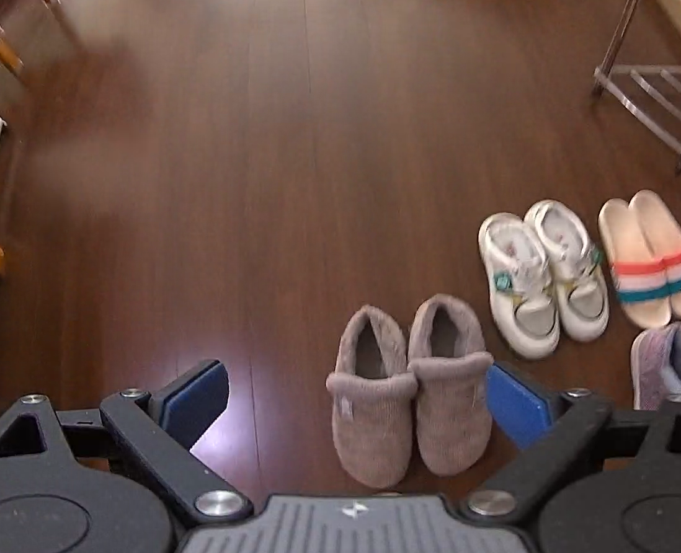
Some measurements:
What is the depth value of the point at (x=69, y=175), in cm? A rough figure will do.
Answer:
97
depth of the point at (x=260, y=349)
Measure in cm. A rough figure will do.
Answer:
78
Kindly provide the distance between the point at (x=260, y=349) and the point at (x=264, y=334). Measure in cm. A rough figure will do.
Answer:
3
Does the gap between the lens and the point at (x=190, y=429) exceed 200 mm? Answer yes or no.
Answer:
no
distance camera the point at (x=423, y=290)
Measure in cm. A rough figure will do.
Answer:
76
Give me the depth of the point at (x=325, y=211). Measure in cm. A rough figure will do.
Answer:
83
